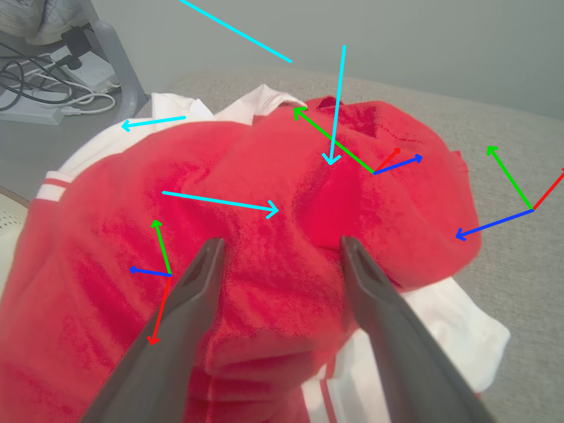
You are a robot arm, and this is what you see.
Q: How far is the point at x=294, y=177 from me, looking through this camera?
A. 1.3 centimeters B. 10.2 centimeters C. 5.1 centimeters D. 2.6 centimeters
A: B. 10.2 centimeters
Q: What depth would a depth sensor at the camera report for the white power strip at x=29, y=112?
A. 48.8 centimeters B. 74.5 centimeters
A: B. 74.5 centimeters
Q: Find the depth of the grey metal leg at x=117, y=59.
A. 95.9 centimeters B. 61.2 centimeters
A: B. 61.2 centimeters
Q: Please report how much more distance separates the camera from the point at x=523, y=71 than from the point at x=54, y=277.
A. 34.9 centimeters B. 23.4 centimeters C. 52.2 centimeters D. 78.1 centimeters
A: A. 34.9 centimeters
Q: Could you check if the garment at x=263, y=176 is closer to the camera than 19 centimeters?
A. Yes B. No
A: A. Yes
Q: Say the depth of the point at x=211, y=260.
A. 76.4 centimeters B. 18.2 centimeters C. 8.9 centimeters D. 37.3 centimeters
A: C. 8.9 centimeters
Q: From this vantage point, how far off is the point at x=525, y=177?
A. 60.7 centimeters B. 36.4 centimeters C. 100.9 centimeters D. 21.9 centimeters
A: D. 21.9 centimeters
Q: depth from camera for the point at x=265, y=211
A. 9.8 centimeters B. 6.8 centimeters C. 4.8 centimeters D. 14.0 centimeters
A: A. 9.8 centimeters
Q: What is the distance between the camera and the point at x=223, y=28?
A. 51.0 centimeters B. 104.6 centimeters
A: A. 51.0 centimeters
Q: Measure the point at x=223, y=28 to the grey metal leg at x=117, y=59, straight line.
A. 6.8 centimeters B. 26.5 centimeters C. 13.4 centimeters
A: B. 26.5 centimeters
